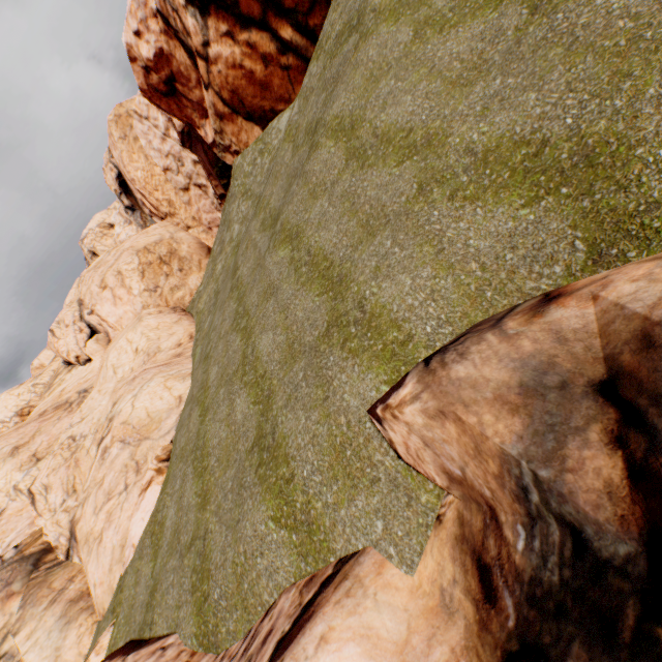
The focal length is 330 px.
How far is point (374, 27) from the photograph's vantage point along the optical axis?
897 cm

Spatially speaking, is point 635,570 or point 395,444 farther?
point 395,444

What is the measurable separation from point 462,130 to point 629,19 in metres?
2.20

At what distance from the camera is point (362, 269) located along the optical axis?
21.0 ft

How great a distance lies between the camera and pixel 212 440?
916cm

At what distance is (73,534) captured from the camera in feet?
48.4

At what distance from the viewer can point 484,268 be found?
4.60 meters

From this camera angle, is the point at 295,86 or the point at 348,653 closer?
the point at 348,653

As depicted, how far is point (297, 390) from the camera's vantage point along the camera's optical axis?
6.58 meters

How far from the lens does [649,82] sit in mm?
3508

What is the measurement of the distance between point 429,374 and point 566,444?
1.46 m

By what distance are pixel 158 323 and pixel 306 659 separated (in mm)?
24291

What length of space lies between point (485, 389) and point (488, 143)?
4098 mm

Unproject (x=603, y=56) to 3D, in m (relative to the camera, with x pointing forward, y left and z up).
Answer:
(4.01, -3.30, 3.33)

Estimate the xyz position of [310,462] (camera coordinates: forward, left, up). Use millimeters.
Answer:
(5387, 328, -2146)

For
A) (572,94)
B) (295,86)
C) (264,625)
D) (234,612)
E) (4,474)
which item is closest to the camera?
(572,94)

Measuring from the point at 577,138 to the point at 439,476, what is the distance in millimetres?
4386

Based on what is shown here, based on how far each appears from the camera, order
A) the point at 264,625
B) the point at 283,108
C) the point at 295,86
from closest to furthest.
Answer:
the point at 264,625
the point at 295,86
the point at 283,108

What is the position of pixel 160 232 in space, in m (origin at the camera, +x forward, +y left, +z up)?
(35.47, 18.23, 10.59)

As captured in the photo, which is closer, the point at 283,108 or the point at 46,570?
the point at 46,570

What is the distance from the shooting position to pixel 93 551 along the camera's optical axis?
12984mm

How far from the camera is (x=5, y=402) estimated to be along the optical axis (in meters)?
40.0

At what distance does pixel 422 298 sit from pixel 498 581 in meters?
3.48
